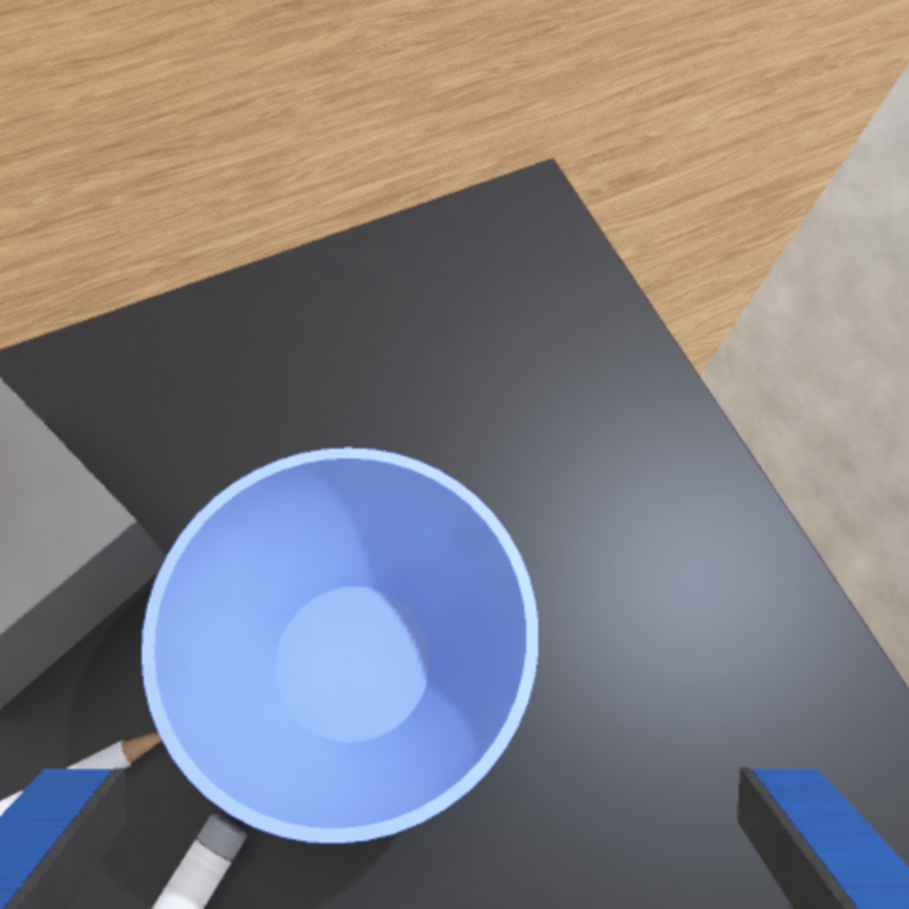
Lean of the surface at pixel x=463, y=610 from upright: 31 deg
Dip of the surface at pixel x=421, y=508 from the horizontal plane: 70 deg
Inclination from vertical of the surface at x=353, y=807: 22 deg
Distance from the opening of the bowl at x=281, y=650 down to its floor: 6.6cm
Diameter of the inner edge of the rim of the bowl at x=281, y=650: 12.7cm
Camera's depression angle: 66 deg
